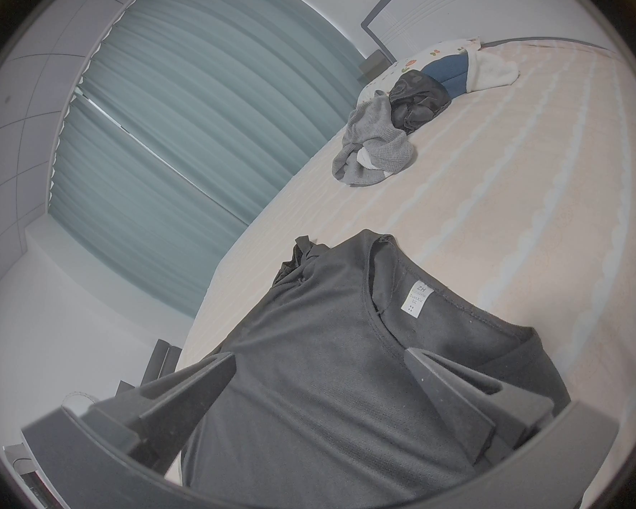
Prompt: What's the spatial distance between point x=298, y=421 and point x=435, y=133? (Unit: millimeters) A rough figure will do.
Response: 487 mm or so.

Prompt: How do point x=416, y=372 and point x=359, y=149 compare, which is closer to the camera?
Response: Point x=416, y=372 is nearer the lens.

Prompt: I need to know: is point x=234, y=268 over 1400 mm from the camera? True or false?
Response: false

